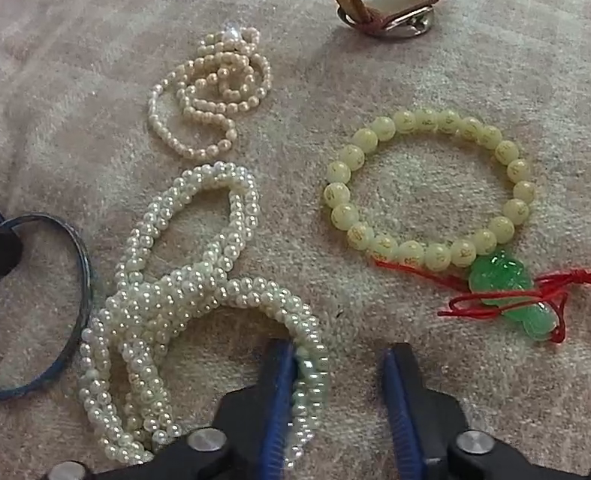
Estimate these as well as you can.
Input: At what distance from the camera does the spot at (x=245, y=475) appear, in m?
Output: 0.071 meters
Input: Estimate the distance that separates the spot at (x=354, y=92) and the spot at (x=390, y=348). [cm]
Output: 9.2 centimeters
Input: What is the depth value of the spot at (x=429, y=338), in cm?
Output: 11.8 centimeters
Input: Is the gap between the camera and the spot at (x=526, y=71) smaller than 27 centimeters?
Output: Yes
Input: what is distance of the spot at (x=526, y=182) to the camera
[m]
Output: 0.130 meters
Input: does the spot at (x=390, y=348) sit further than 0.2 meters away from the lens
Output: No
